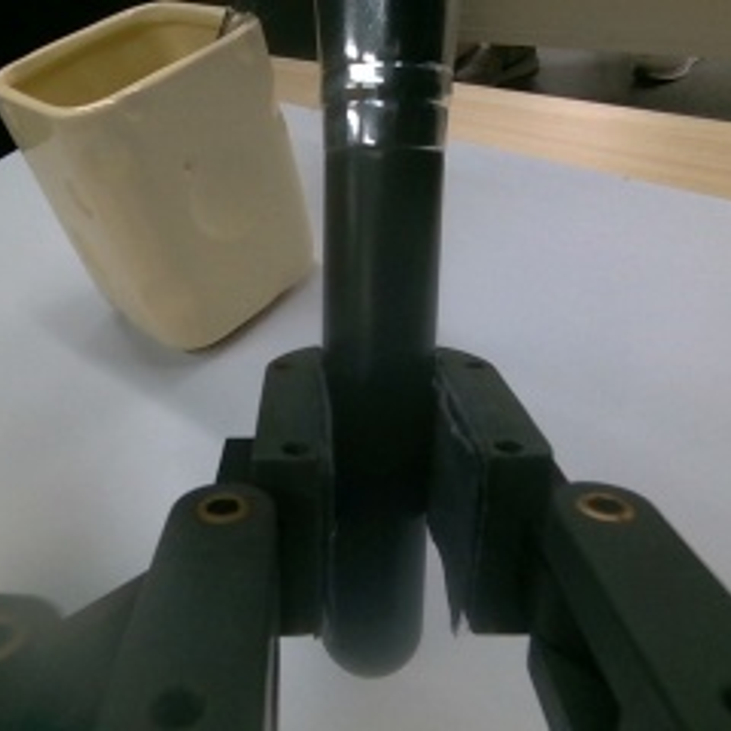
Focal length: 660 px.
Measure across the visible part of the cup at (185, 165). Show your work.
Real size: about 9.0 cm
Endpoints: (66, 226), (281, 118)
Size in the image = sqrt((281 - 66)^2 + (226 - 118)^2) = 241 px
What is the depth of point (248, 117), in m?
0.228
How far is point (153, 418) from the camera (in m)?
0.252
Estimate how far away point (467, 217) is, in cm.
30.1
